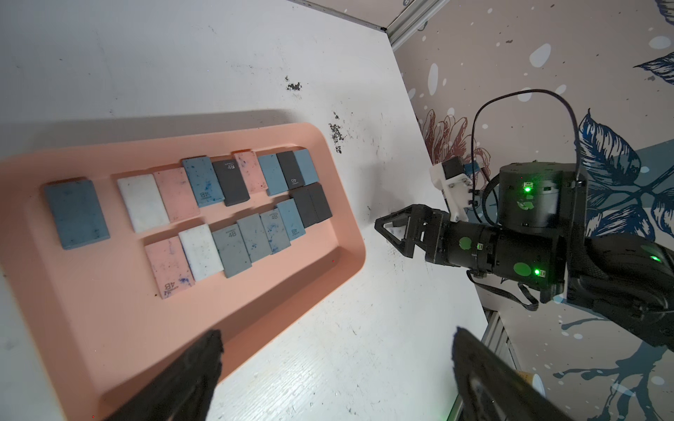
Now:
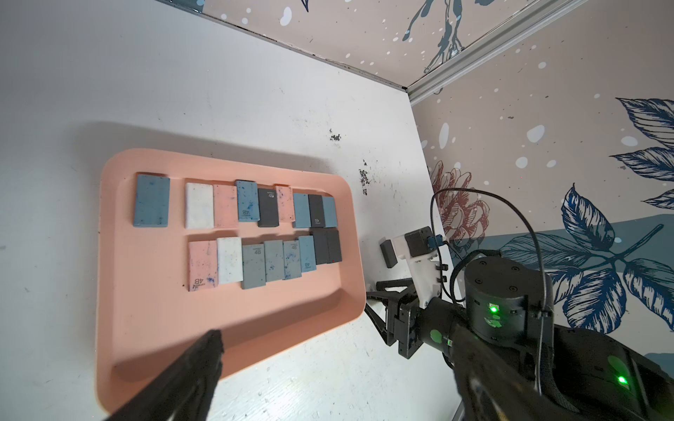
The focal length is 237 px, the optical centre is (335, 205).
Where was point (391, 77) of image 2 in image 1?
[366, 15]
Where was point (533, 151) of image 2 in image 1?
[538, 77]
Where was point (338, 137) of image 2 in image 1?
[298, 86]
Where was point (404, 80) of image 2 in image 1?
[382, 19]
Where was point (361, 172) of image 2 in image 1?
[332, 126]
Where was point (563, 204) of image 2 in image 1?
[577, 137]
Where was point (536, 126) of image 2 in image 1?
[540, 46]
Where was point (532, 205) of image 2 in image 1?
[539, 143]
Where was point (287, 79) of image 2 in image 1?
[220, 15]
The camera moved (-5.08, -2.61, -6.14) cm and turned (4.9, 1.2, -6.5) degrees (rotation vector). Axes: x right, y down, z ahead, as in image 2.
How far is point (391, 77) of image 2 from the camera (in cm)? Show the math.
In image 1: (366, 15)
Lens distortion: small, but non-square pixels can throw off triangulation
Depth: about 62.7 cm
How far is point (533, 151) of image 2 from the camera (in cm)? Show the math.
In image 1: (538, 77)
Lens distortion: small, but non-square pixels can throw off triangulation
Depth: about 52.6 cm
